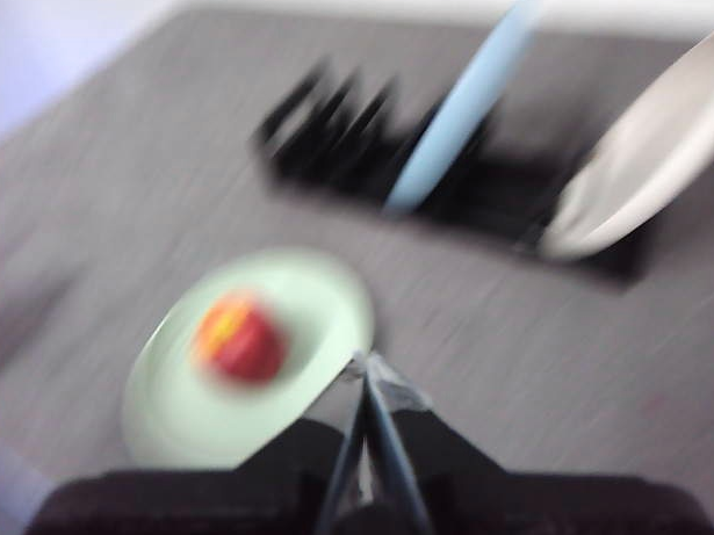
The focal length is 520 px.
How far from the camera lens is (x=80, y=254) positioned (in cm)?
61.2

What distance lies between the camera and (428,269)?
0.51 meters

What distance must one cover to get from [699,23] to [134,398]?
31.48 inches

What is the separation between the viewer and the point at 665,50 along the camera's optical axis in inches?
26.04

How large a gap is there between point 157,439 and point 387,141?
413 millimetres

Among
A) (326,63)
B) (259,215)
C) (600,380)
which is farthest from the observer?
(326,63)

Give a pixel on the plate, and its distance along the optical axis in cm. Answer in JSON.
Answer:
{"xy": [324, 305], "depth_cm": 48.7}

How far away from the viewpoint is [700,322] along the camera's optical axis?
1.367ft

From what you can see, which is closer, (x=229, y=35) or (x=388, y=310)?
(x=388, y=310)

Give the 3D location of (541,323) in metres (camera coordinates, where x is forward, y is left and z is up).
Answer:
(0.444, -0.157, -0.048)

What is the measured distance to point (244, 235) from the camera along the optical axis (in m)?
0.58

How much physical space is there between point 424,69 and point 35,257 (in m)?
0.55

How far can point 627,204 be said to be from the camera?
36.4 centimetres

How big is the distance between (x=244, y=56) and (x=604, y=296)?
2.230 ft

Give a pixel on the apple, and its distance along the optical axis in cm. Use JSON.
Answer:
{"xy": [238, 339], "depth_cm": 40.4}

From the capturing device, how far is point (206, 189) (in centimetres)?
65.2

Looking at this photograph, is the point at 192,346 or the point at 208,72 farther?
the point at 208,72

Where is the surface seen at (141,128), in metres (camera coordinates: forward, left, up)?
(0.773, 0.314, 0.203)

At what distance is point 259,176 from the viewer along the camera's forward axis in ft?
2.13
